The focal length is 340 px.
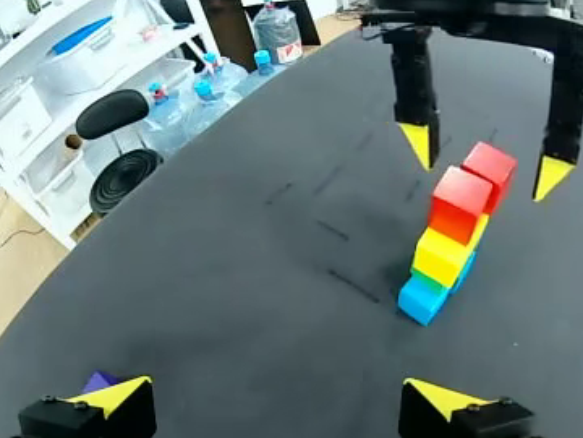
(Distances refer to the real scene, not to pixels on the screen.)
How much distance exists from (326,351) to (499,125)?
1.183ft

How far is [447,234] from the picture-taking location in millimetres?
195

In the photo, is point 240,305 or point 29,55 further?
point 29,55

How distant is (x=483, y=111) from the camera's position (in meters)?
0.40

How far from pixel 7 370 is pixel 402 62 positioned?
517mm

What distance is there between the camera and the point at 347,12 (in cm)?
258.2

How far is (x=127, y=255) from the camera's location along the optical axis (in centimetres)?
35.5

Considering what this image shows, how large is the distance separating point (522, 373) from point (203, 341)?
0.27m

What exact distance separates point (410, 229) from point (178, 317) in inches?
9.16

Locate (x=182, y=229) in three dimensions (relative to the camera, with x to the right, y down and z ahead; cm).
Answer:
(-12.0, 1.0, 36.2)

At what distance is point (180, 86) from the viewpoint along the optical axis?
131.6 centimetres

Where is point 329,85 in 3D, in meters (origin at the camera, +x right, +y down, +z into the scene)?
(0.058, -0.203, 0.487)

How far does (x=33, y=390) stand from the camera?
26.5 centimetres

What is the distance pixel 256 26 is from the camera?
1856 mm

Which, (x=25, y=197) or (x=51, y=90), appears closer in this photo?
(x=25, y=197)

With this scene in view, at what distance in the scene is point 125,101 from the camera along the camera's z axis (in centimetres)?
101.8

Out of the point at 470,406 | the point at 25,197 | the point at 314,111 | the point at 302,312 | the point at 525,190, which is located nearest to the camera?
the point at 470,406

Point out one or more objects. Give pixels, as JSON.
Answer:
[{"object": "purple cube", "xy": [96, 383]}]
